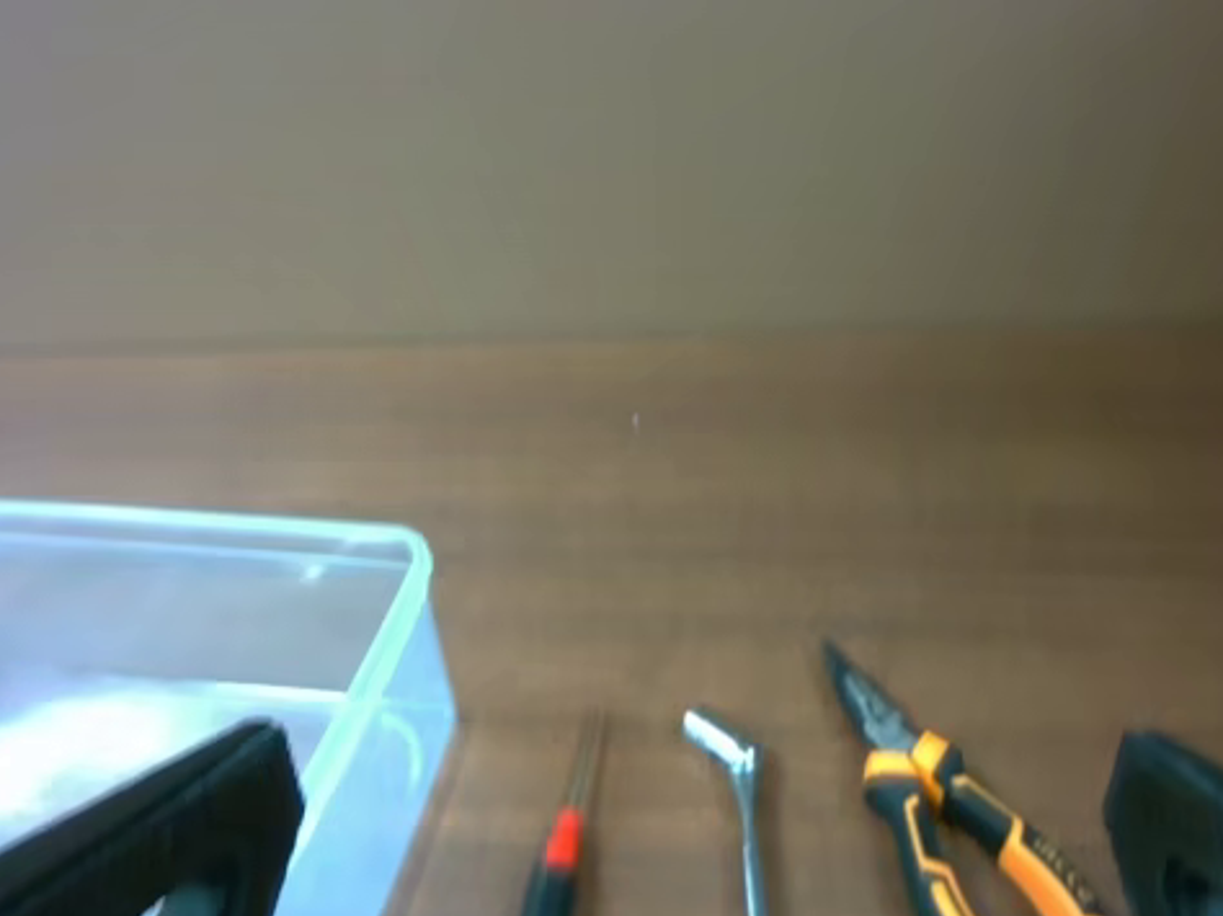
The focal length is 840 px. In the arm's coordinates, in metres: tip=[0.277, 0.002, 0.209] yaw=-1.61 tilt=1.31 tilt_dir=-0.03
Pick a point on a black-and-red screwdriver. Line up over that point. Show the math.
Black-and-red screwdriver: at (563, 832)
Where the gripper would land: below the picture
Error right in the picture ≈ -0.060 m
Error up in the picture ≈ 0.100 m
Picture right, in the arm's axes = (cos(yaw), sin(yaw)) = (cos(-1.61), sin(-1.61)) = (-0.039, -0.999)
Picture up, in the arm's axes = (-sin(yaw), cos(yaw)) = (0.999, -0.039)
Move = error right × picture right + error up × picture up = -0.060 × (-0.039, -0.999) + 0.100 × (0.999, -0.039) = (0.102, 0.056) m
Goal = tip + move = (0.277, 0.002) + (0.102, 0.056) = (0.379, 0.058) m
Length of the move = √(0.102² + 0.056²) = 0.116 m
Lined up before moving (within 0.02 m)? 0.116 ≥ 0.02, so no
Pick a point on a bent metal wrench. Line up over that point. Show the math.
Bent metal wrench: at (752, 834)
Where the gripper would land: below the picture
Error right in the picture ≈ 0.010 m
Error up in the picture ≈ 0.102 m
Picture right, in the arm's axes = (cos(yaw), sin(yaw)) = (cos(-1.61), sin(-1.61)) = (-0.039, -0.999)
Picture up, in the arm's axes = (-sin(yaw), cos(yaw)) = (0.999, -0.039)
Move = error right × picture right + error up × picture up = 0.010 × (-0.039, -0.999) + 0.102 × (0.999, -0.039) = (0.102, -0.014) m
Goal = tip + move = (0.277, 0.002) + (0.102, -0.014) = (0.379, -0.012) m
Length of the move = √(0.102² + (-0.014)²) = 0.103 m
Lined up before moving (within 0.02 m)? 0.103 ≥ 0.02, so no
